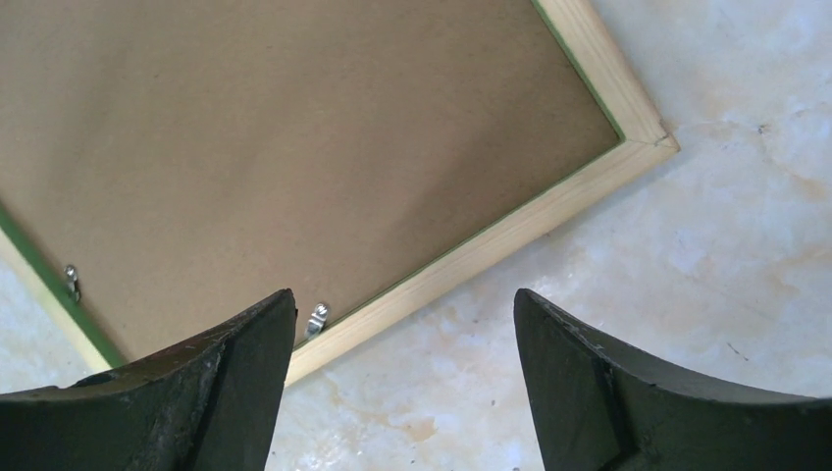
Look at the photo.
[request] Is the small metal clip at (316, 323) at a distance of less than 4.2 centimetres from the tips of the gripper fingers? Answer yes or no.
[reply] No
